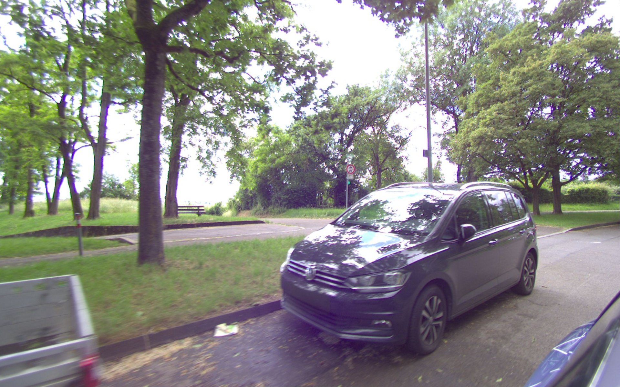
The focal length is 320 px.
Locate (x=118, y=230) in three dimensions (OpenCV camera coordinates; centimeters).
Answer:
(-929, 193, 1586)

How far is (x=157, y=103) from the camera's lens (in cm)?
550

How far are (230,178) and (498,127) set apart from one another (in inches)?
545

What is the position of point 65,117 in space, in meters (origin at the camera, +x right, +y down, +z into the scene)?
(-15.81, -4.56, 21.08)

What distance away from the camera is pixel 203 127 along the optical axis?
16.1 meters

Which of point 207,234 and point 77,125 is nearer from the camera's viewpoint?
point 207,234

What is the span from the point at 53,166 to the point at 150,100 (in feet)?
80.8

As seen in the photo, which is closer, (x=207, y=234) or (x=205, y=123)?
(x=207, y=234)

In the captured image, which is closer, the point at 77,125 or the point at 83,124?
the point at 83,124

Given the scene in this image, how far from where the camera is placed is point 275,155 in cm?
3055

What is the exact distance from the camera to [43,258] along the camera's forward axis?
7.09 m

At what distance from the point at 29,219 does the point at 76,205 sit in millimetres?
7307

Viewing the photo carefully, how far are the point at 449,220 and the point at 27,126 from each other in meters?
20.9

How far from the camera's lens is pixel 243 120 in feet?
34.9

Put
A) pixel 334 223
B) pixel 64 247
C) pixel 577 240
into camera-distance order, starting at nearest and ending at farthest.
1. pixel 334 223
2. pixel 64 247
3. pixel 577 240

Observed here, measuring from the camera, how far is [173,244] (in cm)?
872

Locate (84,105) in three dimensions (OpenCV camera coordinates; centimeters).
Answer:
(-1281, -469, 1852)

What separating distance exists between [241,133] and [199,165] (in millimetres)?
3321

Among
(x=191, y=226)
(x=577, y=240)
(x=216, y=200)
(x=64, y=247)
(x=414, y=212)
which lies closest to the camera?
(x=414, y=212)

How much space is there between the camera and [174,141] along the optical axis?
670 inches

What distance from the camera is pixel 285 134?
3015 centimetres

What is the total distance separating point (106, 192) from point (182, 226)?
4669 cm

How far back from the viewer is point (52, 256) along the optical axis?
7225mm
